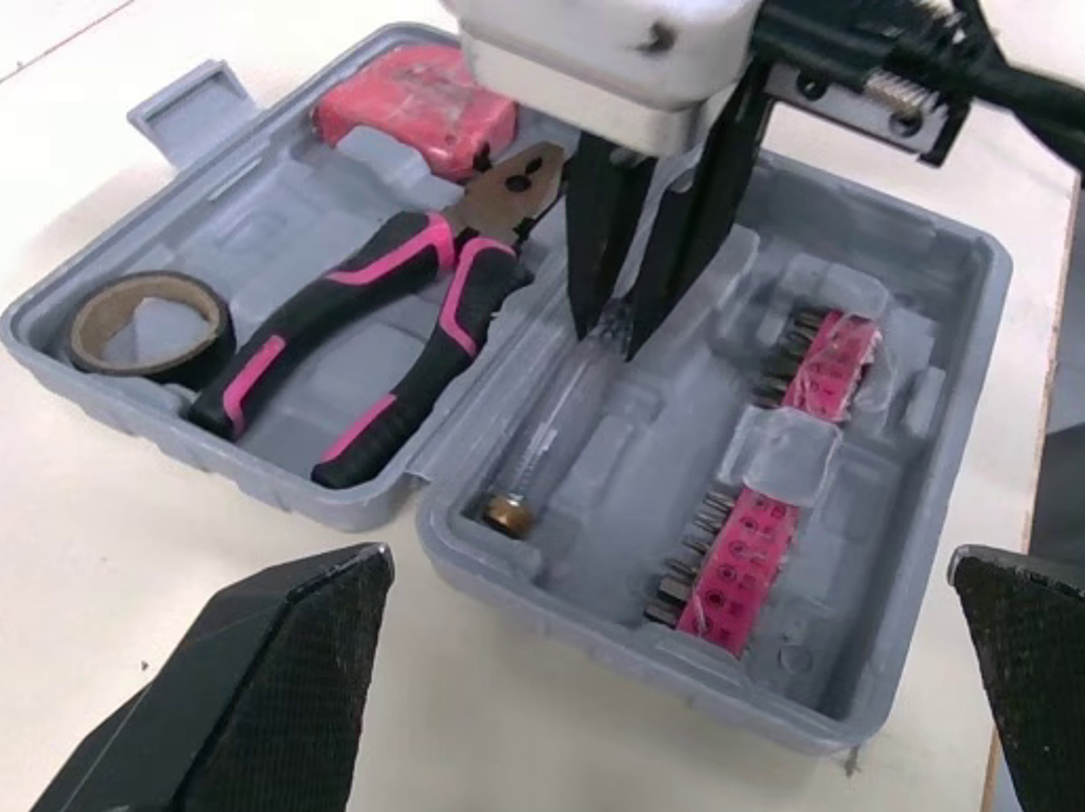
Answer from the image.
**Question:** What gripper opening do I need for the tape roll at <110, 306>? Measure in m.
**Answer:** about 0.04 meters

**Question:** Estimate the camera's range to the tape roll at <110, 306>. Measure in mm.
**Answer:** about 236 millimeters

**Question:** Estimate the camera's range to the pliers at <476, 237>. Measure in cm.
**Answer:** about 26 centimeters

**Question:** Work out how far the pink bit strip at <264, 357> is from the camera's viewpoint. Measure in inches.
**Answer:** about 9 inches

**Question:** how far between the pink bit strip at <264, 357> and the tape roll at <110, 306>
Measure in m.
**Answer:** about 0.05 meters

